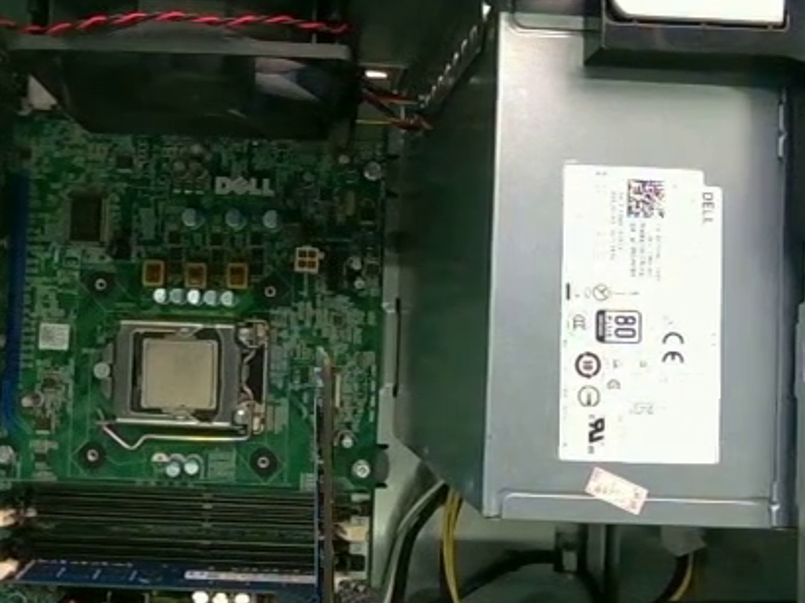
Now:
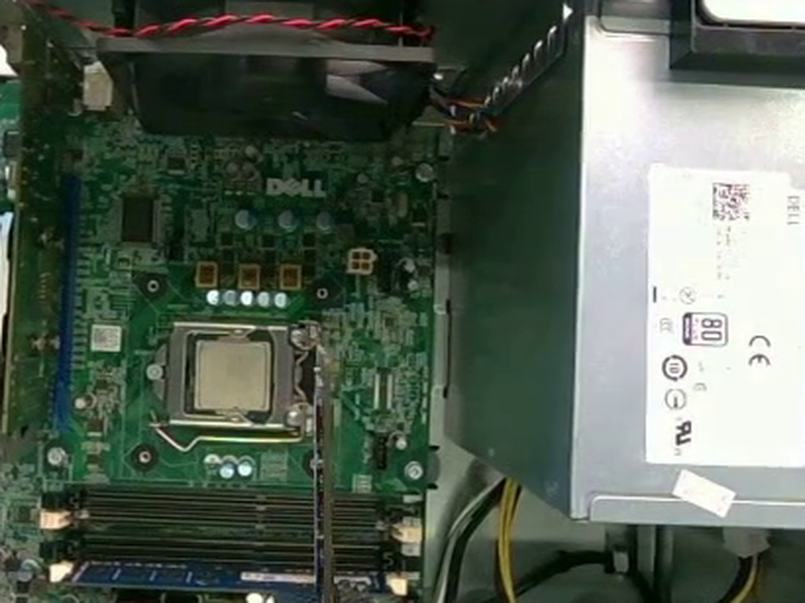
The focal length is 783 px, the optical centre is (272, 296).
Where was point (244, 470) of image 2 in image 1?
[191, 468]
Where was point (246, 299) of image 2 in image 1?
[193, 297]
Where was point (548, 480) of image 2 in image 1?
[467, 477]
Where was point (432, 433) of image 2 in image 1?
[381, 431]
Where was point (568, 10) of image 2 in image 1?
[486, 7]
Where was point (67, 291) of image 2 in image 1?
[15, 290]
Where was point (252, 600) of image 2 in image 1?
[198, 598]
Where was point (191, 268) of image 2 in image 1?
[138, 266]
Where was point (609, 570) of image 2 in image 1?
[558, 569]
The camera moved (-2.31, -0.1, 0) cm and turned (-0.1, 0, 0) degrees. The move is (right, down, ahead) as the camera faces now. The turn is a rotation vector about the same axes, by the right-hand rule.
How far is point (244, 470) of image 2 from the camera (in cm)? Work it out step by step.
Same point in image 1: (191, 468)
Lens distortion: small
Corrected for the turn = (191, 468) rotated by (0.1, 0, 0) degrees = (191, 467)
Parallax in x = 191 - 244 = -53 px
Pixels from centre = 191 - 272 = -81 px
Depth = (focal length · move right - pixels from centre · move ahead) / parallax = (783 · (-2.31) - (-81) · 0) / (-53) = (-1808.73 - 0) / (-53) = -1808.73 / (-53) = 34.1 cm
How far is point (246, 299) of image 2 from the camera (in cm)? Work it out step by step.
Same point in image 1: (193, 297)
Lens distortion: small
Corrected for the turn = (193, 297) rotated by (0.1, 0, 0) degrees = (193, 296)
Parallax in x = 193 - 246 = -53 px
Pixels from centre = 193 - 272 = -79 px
Depth = (focal length · move right - pixels from centre · move ahead) / parallax = (783 · (-2.31) - (-79) · 0) / (-53) = (-1808.73 - 0) / (-53) = -1808.73 / (-53) = 34.1 cm
